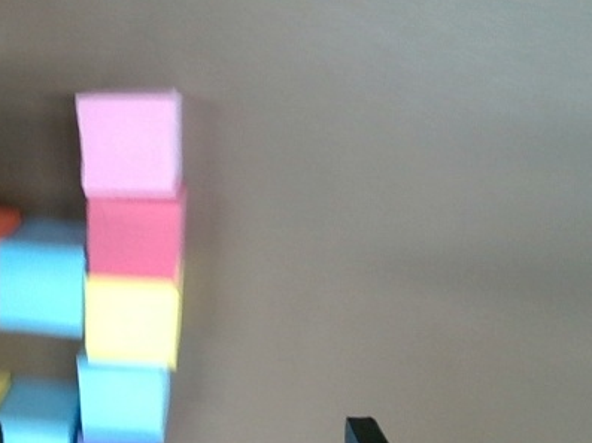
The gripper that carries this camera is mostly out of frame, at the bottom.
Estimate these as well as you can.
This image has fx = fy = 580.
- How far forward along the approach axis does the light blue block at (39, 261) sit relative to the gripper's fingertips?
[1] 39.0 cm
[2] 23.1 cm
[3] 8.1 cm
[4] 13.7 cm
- 2
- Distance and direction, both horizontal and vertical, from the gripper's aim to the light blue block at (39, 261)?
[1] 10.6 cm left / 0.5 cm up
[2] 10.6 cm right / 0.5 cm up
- 1
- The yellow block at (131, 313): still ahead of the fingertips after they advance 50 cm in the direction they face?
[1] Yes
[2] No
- 2
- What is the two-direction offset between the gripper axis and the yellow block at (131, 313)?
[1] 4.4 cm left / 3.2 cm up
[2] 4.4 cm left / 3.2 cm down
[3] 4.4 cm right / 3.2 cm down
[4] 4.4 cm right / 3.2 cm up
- 2
